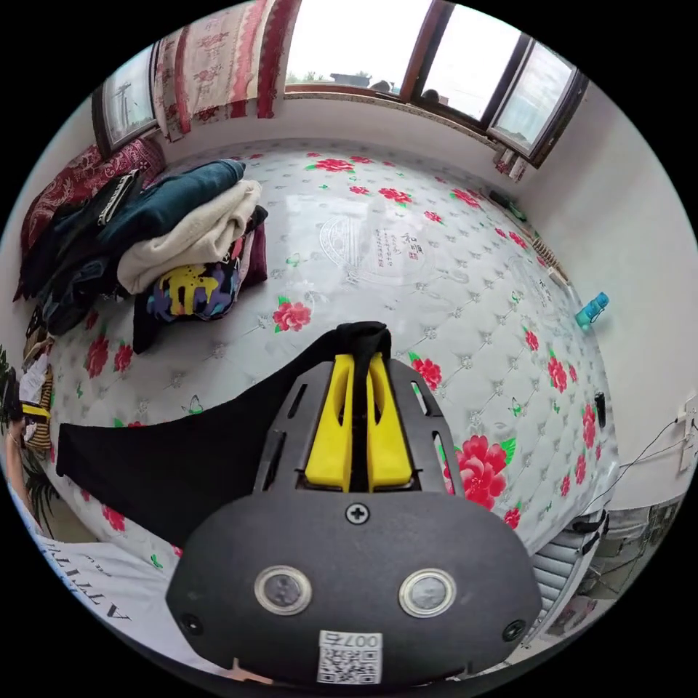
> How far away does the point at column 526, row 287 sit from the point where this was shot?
66.6 centimetres
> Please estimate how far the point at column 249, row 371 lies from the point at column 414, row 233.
68.0 centimetres
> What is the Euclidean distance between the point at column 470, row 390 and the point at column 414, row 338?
19.3 centimetres
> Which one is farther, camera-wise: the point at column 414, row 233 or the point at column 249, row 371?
the point at column 414, row 233
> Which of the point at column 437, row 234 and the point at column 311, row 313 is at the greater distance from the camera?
the point at column 437, row 234
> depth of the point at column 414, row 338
47.5 centimetres
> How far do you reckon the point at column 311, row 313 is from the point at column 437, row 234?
59.2 centimetres
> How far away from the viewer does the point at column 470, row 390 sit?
45.0 centimetres
